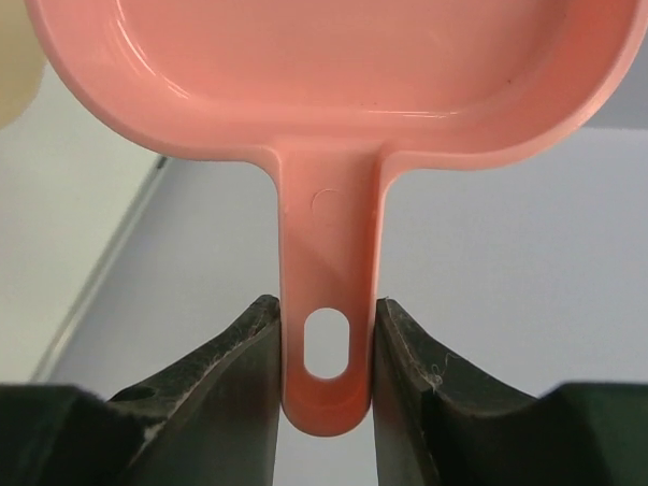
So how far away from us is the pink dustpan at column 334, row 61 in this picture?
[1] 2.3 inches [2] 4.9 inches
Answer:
2
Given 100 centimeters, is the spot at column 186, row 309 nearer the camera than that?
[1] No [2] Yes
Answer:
2
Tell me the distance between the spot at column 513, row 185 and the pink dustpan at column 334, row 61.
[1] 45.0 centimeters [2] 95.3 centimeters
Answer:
1
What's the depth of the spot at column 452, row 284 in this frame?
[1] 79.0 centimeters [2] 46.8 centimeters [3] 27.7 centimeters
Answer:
2
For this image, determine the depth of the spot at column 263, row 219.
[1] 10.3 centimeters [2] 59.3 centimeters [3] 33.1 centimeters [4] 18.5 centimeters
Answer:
2
